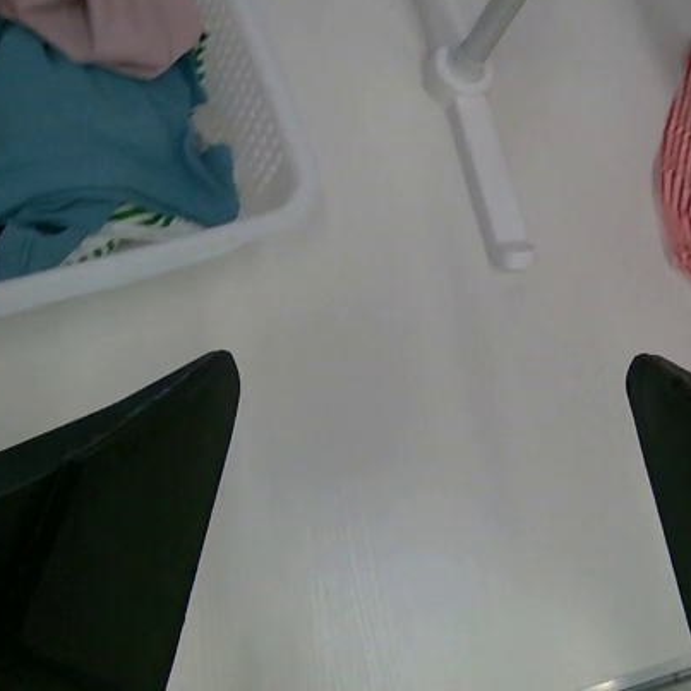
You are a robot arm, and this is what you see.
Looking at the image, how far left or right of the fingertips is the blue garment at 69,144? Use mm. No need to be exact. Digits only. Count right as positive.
-215
